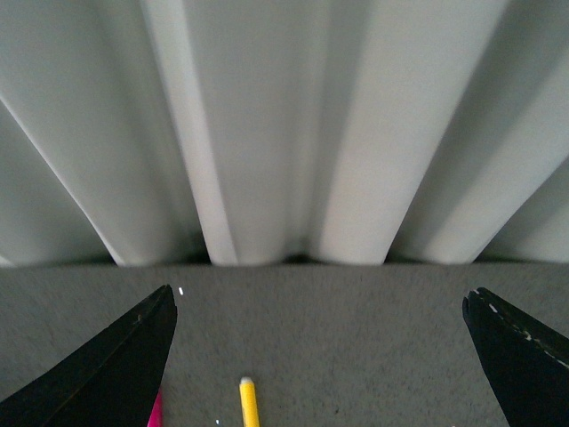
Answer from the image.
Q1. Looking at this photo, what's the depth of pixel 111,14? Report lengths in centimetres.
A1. It's about 26 cm away.

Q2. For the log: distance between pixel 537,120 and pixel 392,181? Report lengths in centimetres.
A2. It comes to 14 cm.

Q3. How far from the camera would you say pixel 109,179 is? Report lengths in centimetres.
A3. Looks like 35 cm.

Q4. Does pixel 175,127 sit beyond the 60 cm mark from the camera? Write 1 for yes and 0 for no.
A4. 0

